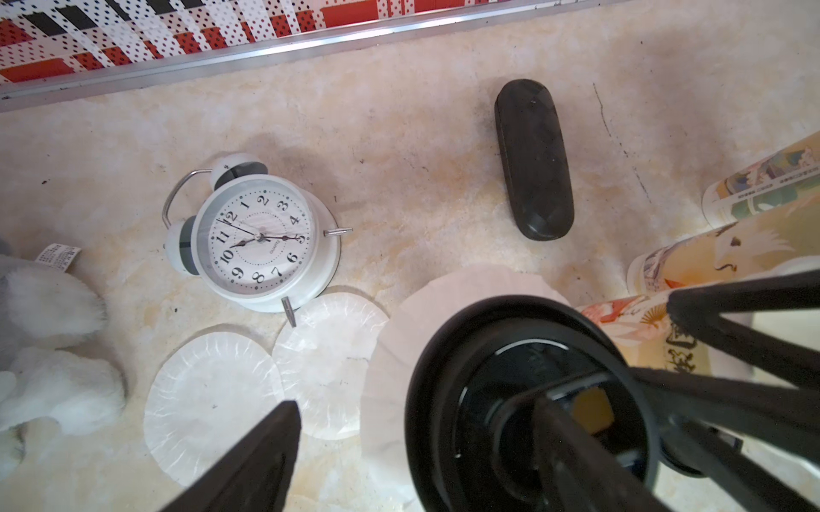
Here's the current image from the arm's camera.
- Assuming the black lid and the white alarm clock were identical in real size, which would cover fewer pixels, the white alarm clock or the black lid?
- The white alarm clock
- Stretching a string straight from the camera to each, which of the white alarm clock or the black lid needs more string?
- The white alarm clock
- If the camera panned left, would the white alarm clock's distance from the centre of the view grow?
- No
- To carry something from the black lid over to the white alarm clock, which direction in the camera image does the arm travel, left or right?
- Left
